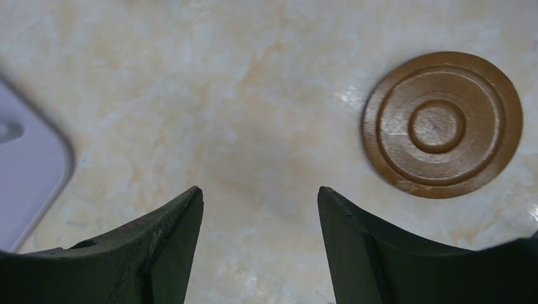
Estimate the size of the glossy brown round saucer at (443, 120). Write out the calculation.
Actual size ≈ 10.9 cm
Edges: (410, 60), (475, 189)
Size in pixels = √((475 − 410)² + (189 − 60)²) = 144 px
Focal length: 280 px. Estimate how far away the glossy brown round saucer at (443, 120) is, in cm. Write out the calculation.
Depth = focal length × actual size ÷ size in pixels = 280 × 10.9 ÷ 144 = 21.2 cm
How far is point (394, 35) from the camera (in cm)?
21.1
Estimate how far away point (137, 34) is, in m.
0.246
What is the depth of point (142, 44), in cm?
24.6
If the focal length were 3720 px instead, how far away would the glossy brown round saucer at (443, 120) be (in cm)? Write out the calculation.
Depth = focal length × actual size ÷ size in pixels = 3720 × 10.9 ÷ 144 = 281.6 cm
